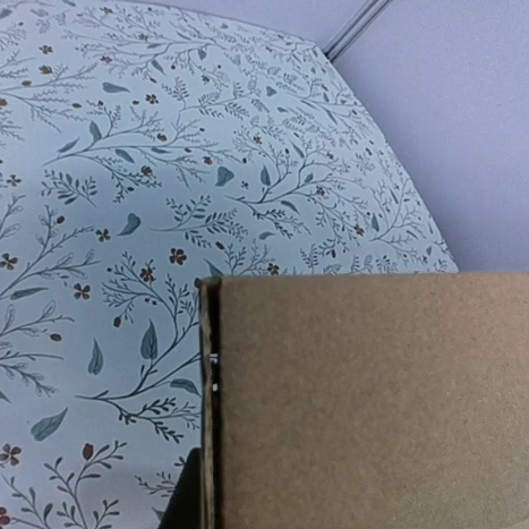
The leaf-and-flower patterned cloth at (71, 159) would end up on which side, right or left, if the picture were turned through 360°?
A. right
B. left
Answer: B. left
Suppose the arm on whichever side of the frame is closer handles the leaf-and-flower patterned cloth at (71, 159). Is that the right-side arm?
A. no
B. yes
Answer: A. no
